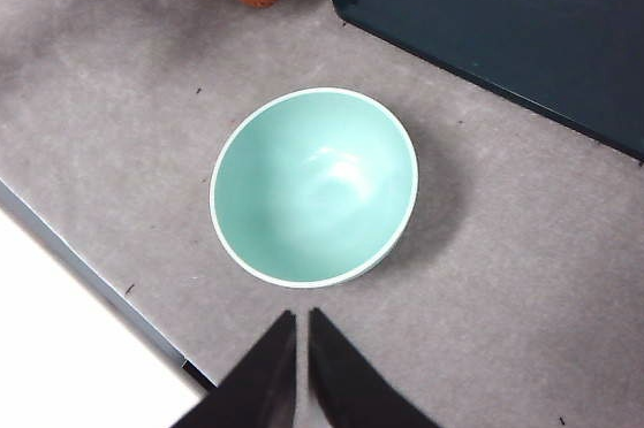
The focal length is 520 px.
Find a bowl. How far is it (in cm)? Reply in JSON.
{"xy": [313, 186], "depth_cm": 34.5}
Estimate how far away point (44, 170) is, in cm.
42.1
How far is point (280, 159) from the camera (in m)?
0.336
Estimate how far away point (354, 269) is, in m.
0.281
